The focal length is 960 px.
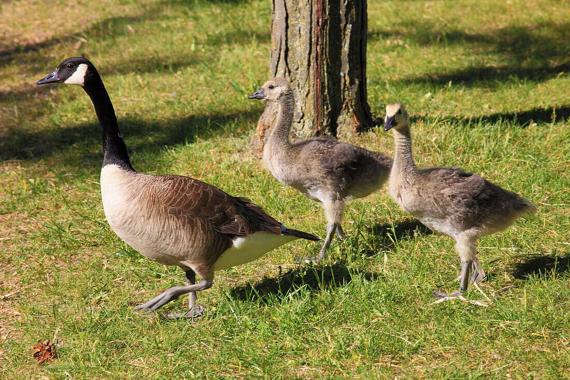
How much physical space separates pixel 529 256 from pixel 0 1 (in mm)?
20802

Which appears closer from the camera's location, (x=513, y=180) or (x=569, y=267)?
(x=569, y=267)

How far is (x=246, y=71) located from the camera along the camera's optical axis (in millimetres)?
17500

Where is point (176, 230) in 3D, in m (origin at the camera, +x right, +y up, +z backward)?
(-0.88, -0.33, -7.82)

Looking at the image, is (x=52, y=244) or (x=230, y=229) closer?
(x=230, y=229)

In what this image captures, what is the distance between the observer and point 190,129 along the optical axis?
1513 cm

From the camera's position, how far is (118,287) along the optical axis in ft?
31.1

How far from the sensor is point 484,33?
20.3 m

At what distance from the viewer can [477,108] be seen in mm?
15109

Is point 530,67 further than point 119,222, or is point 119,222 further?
point 530,67

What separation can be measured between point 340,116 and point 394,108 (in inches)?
183

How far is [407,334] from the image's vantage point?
761 centimetres

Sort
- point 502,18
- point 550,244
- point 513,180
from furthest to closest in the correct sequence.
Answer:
point 502,18, point 513,180, point 550,244

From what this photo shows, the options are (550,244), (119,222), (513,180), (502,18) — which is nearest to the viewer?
(119,222)

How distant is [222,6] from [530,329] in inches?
661

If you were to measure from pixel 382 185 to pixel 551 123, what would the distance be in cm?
429

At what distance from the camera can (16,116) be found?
16.5 metres

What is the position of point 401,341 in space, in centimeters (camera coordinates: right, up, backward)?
(91, -119, -750)

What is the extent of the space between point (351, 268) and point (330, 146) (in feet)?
4.58

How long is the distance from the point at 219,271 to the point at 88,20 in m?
14.8

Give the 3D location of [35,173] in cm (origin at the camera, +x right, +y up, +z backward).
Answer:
(-355, 24, -1364)

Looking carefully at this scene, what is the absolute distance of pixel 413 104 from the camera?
15.2 meters

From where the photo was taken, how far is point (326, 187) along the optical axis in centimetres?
994
